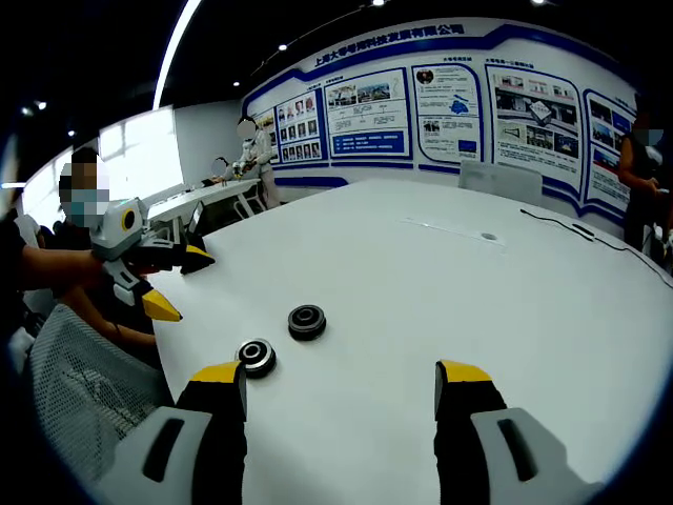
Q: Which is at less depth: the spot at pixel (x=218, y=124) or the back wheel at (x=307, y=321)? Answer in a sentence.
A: The back wheel at (x=307, y=321) is the nearer one.
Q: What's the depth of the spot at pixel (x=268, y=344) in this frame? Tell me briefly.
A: Roughly 0.21 m.
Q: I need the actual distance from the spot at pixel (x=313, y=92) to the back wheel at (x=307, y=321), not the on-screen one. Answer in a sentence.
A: It comes to 3.13 m.
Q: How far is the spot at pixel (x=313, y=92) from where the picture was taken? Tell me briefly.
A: Maybe 2.32 m.
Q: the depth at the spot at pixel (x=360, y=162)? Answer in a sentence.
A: I'd say 2.49 m.
